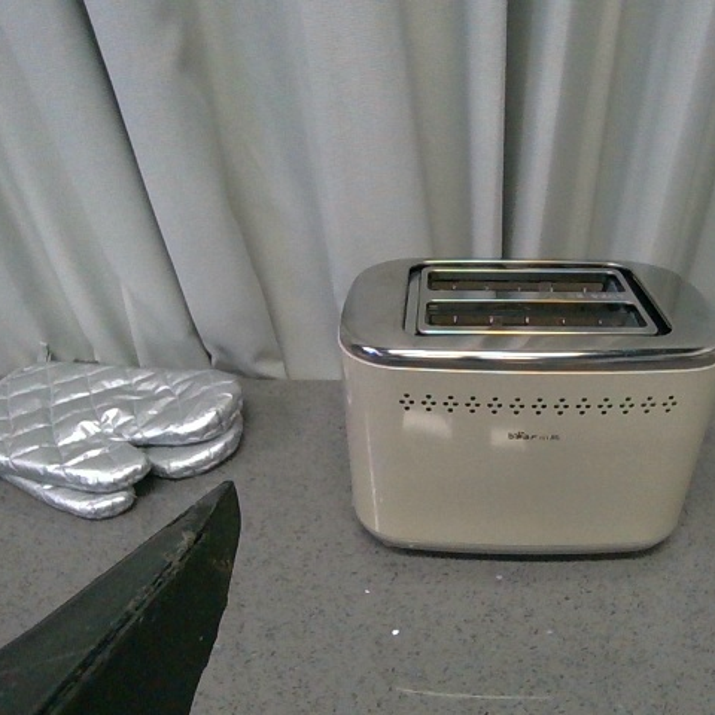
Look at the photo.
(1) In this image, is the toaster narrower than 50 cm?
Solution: yes
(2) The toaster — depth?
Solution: 35.2 cm
